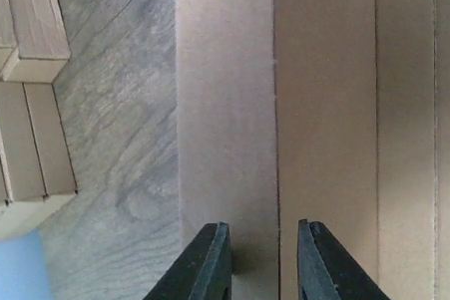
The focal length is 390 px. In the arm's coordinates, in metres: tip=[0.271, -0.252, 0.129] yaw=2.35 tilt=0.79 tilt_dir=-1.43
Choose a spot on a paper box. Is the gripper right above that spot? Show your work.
Paper box: pixel (42, 53)
Going straight down, the gripper lands at: (264, 246)
Error right in the picture ~ -0.377 m
Error up in the picture ~ 0.092 m
Picture right, in the arm's axes = (cos(yaw), sin(yaw)) = (cos(2.35), sin(2.35)) = (-0.703, 0.711)
Picture up, in the arm's axes = (-sin(yaw), cos(yaw)) = (-0.711, -0.703)
Move = error right * picture right + error up * picture up = -0.377 * (-0.703, 0.711) + 0.092 * (-0.711, -0.703) = (0.200, -0.333) m
Target = tip + move = (0.271, -0.252) + (0.200, -0.333) = (0.471, -0.585) m
Length of the move = sqrt(0.200**2 + (-0.333)**2) = 0.388 m
Lined up (within 0.02 m)? 0.388 >= 0.02, so no
